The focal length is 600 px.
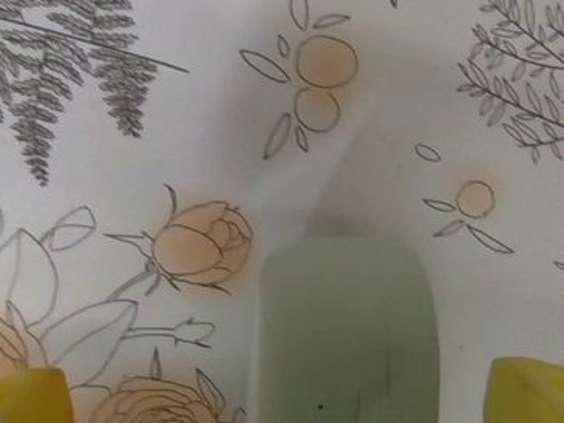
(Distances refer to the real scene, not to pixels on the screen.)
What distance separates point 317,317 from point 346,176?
0.132 feet

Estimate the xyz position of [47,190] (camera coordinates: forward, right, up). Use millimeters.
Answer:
(114, -45, 4)

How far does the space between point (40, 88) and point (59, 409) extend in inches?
2.31

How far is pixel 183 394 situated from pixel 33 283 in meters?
0.036

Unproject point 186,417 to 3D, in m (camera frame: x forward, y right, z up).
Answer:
(0.120, -0.019, -0.040)

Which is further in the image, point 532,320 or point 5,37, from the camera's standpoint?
point 532,320

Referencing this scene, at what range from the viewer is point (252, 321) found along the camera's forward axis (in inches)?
4.78

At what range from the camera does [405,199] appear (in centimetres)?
12.7

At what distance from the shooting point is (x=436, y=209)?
0.128 m

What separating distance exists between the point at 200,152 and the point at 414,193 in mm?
45

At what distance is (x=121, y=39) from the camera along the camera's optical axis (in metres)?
0.115

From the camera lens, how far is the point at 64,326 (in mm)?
115

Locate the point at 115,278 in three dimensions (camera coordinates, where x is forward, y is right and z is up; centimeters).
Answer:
(11.7, -3.2, -1.3)

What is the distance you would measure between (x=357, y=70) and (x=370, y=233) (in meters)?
0.034

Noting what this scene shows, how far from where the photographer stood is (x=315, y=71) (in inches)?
4.81

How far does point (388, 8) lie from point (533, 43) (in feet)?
0.111

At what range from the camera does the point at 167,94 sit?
0.117 m

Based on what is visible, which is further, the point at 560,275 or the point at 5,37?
the point at 560,275

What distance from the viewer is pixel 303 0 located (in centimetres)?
12.1

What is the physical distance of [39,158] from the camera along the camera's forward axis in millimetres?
113
